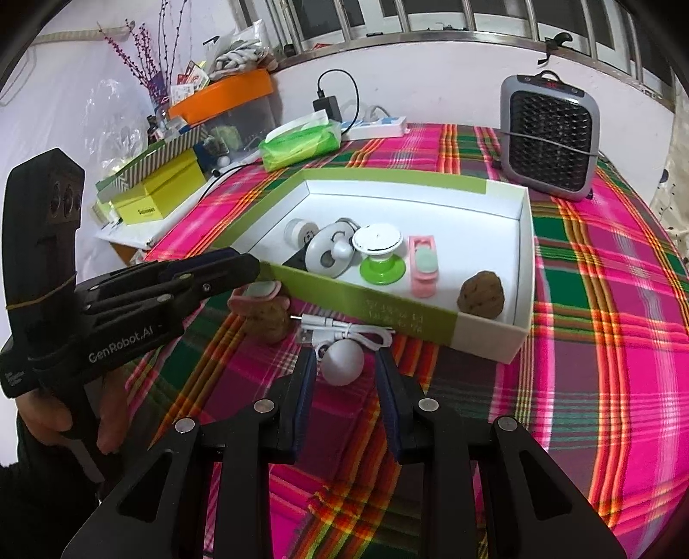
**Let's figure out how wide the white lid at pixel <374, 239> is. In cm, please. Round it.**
3 centimetres

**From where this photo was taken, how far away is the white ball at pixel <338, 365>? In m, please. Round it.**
0.12 metres

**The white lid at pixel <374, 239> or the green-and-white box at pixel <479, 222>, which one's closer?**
the white lid

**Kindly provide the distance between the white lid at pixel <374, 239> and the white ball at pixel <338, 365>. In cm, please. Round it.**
8 centimetres

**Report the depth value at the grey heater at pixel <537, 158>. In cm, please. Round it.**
20 centimetres

